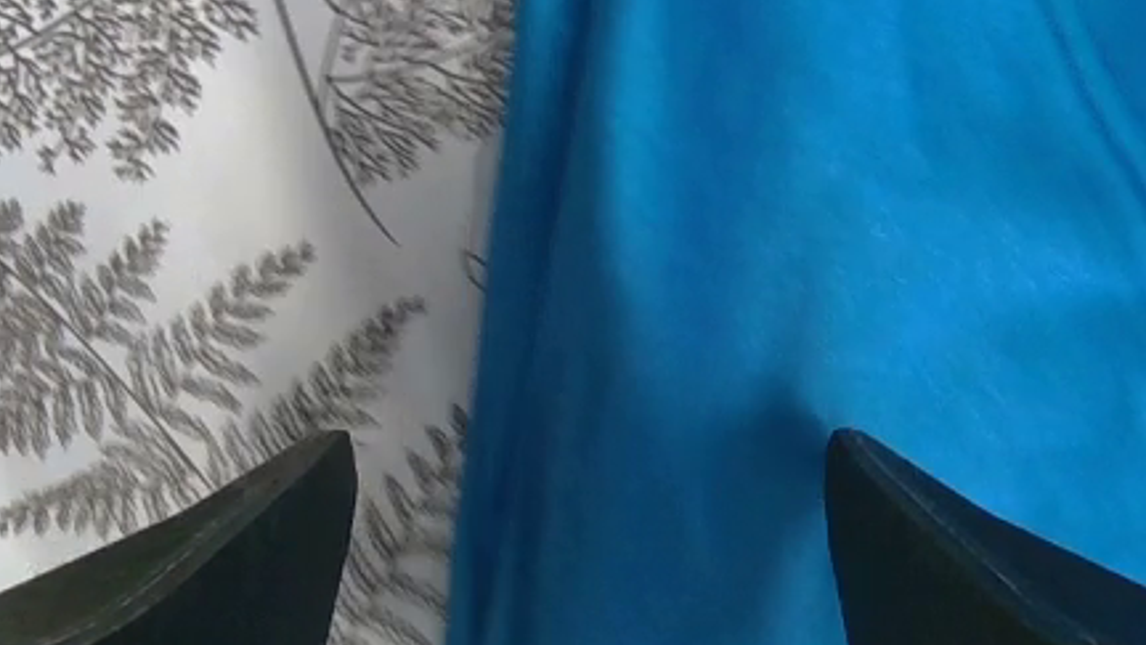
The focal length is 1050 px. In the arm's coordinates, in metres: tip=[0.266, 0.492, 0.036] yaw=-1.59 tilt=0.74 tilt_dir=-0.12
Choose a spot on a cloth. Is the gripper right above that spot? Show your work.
Cloth: at (974, 83)
Where the gripper would land: (584, 450)
Error right in the picture ≈ 0.059 m
Error up in the picture ≈ 0.053 m
Picture right, in the arm's axes = (cos(yaw), sin(yaw)) = (cos(-1.59), sin(-1.59)) = (-0.019, -1.000)
Picture up, in the arm's axes = (-sin(yaw), cos(yaw)) = (1.000, -0.019)
Move = error right × picture right + error up × picture up = 0.059 × (-0.019, -1.000) + 0.053 × (1.000, -0.019) = (0.052, -0.060) m
Goal = tip + move = (0.266, 0.492) + (0.052, -0.060) = (0.318, 0.432) m
Length of the move = √(0.052² + (-0.060)²) = 0.079 m
Lined up (within 0.02 m)? 0.079 ≥ 0.02, so no
